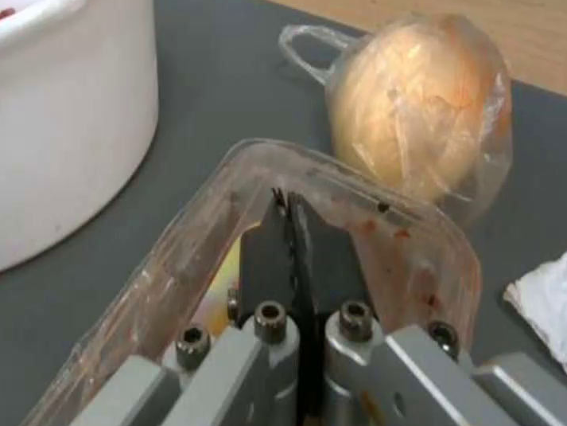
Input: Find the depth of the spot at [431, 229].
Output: About 0.180 m
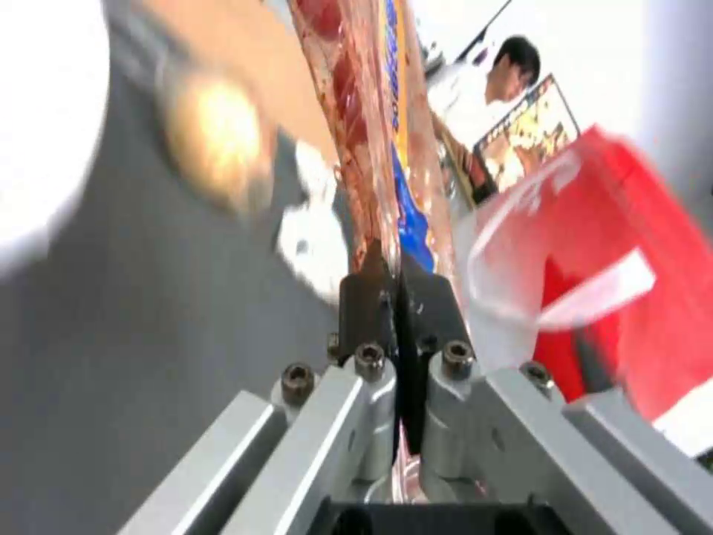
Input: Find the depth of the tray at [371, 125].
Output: About 0.132 m
